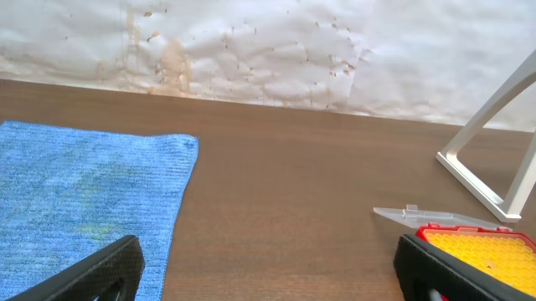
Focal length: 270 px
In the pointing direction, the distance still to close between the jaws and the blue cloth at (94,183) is 19.7 centimeters.
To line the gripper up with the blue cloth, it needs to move 22.2 centimeters left.
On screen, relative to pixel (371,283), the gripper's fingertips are higher.
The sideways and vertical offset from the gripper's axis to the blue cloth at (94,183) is 22.2 centimeters left and 11.1 centimeters down.
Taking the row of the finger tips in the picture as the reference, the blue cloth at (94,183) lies above it.
